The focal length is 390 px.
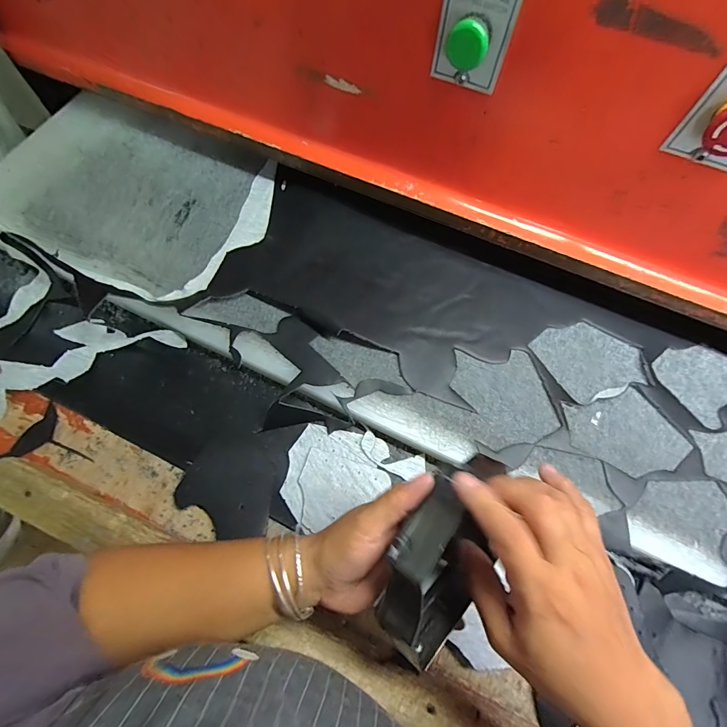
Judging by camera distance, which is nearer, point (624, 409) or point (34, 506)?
point (34, 506)

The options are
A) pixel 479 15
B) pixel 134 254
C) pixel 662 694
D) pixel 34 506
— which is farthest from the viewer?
pixel 134 254

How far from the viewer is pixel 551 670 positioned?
212mm

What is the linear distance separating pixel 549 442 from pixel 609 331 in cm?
17.2

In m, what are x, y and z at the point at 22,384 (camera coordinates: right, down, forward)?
(-0.382, 0.023, 0.433)

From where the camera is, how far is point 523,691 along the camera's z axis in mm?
365

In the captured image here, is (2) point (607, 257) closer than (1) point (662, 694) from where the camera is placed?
No

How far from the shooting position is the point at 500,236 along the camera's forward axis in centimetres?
46.5

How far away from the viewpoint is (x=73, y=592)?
263 mm

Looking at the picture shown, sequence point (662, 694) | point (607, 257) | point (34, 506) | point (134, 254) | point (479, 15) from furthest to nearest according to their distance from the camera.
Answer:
point (134, 254), point (607, 257), point (34, 506), point (479, 15), point (662, 694)

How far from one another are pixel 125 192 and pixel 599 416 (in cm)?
68.0

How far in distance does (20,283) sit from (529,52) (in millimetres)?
644

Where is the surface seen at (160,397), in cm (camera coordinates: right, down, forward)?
(-24.6, 4.2, 46.7)

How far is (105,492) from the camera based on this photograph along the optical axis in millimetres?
411

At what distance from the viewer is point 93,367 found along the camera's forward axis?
476 millimetres

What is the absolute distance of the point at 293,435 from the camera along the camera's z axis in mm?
457

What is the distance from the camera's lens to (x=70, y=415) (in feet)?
1.44

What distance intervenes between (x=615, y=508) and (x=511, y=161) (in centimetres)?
38.3

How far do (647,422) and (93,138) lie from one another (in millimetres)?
849

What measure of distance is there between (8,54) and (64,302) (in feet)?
1.23

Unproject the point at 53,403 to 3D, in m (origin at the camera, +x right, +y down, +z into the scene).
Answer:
(-0.355, 0.046, 0.442)

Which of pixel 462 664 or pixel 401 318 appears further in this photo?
pixel 401 318

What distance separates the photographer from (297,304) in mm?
469
